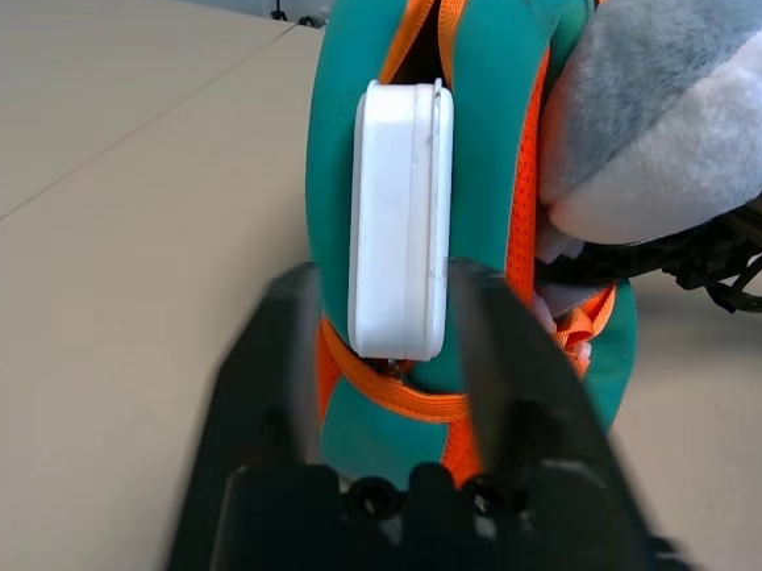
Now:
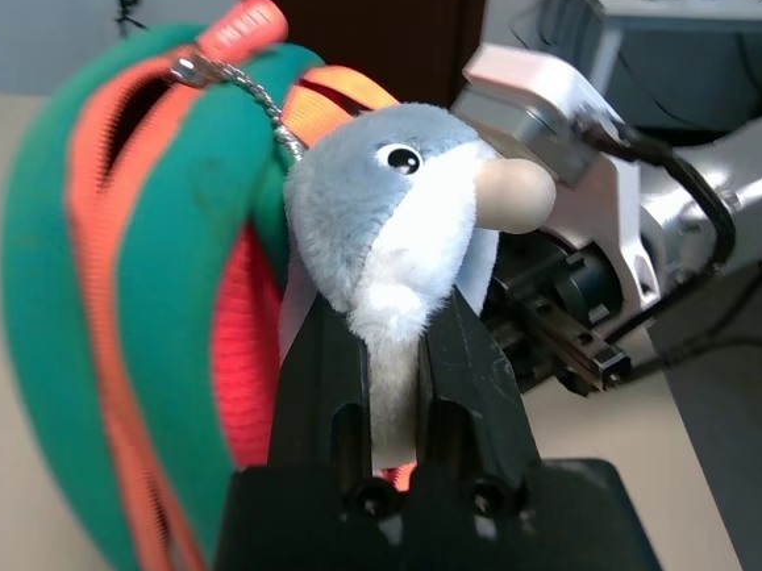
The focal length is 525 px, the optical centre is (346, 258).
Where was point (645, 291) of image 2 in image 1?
out of view
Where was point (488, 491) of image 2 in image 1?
on the gripper
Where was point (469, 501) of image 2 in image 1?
on the gripper
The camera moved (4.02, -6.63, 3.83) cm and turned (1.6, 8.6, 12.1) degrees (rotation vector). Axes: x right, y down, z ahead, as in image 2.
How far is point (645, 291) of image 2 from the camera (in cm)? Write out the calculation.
Match in image 1: out of view, so can't triangulate
Estimated depth: about 20.6 cm
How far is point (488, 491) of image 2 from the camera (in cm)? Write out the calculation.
Match in image 1: it moves with the camera, so can't triangulate
Estimated depth: about 6.5 cm
